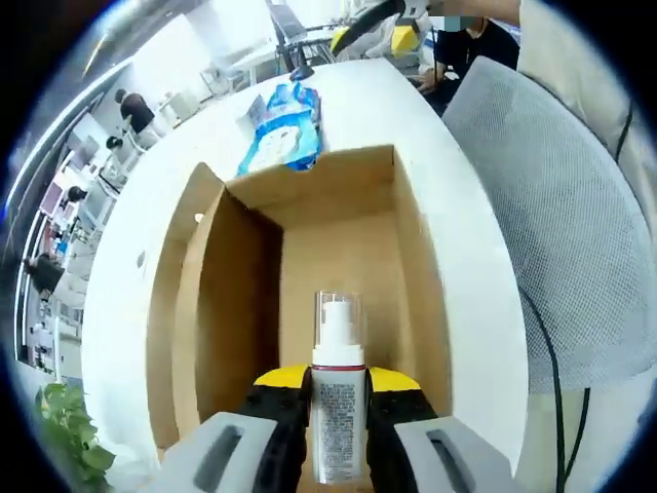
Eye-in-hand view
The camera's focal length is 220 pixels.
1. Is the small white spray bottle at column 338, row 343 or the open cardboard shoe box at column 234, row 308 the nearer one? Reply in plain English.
Should be the small white spray bottle.
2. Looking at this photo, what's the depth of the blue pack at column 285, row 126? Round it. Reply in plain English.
Around 28cm.
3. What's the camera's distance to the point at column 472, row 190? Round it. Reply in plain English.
Depth: 22cm.
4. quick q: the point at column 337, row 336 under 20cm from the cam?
Yes
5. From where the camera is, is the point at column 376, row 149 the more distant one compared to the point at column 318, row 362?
Yes
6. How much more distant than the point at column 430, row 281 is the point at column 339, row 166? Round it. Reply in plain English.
Close to 5cm.
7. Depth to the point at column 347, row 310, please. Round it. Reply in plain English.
Roughly 12cm from the viewpoint.
